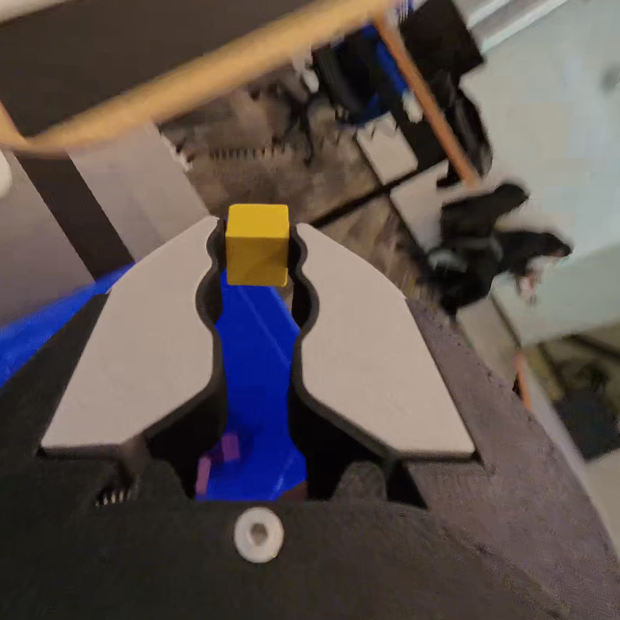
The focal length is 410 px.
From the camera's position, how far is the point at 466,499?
6.6 cm

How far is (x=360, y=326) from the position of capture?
0.090 m

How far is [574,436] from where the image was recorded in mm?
2644

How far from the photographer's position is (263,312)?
34.7 centimetres

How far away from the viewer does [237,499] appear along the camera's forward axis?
34.6cm

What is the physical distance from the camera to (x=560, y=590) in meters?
0.059

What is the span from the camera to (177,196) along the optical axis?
427 mm

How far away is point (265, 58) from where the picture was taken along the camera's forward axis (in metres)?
0.146
